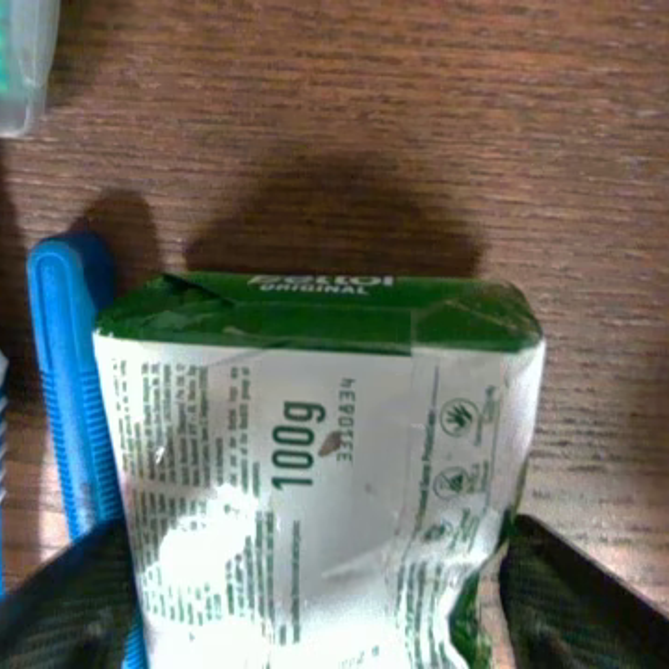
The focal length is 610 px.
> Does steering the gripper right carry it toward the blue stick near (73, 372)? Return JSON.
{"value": false}
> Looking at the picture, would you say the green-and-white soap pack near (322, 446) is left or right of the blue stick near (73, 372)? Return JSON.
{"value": "right"}
